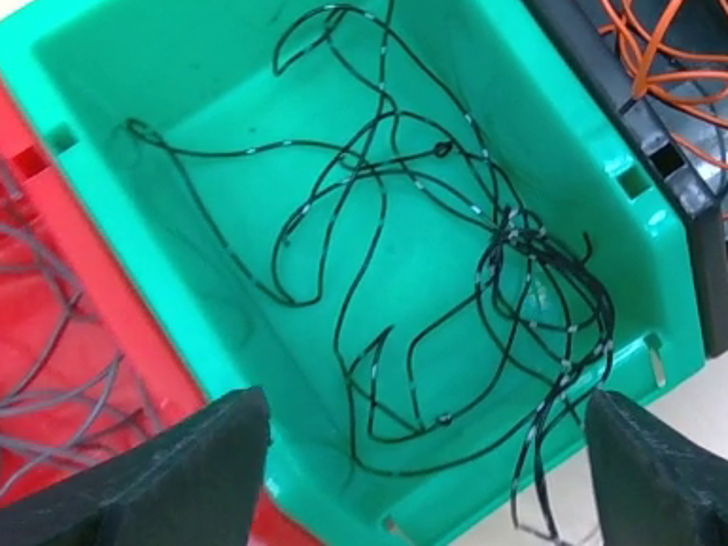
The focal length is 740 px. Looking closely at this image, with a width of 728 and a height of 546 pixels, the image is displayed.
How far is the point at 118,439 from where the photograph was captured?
0.848 ft

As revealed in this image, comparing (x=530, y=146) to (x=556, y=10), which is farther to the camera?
(x=530, y=146)

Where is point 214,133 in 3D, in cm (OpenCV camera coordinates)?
(-5.1, -4.8, 26.9)

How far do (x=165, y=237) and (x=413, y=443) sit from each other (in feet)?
0.344

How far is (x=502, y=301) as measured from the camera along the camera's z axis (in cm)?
24.6

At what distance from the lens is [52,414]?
262 millimetres

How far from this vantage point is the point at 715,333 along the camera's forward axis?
0.673 feet

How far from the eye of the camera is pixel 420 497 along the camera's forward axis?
8.08 inches

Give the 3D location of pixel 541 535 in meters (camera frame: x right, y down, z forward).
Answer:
(0.060, 0.090, 0.242)

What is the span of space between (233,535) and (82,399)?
15.2 cm

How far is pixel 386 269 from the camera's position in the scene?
255 mm

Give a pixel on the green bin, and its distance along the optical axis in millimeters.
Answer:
(70, 85), 212 millimeters

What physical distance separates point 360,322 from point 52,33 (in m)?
0.121

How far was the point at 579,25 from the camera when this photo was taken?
0.185 meters

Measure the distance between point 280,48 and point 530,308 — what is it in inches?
4.75

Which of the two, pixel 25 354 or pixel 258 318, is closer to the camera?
pixel 258 318

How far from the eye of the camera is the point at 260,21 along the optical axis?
9.49 inches
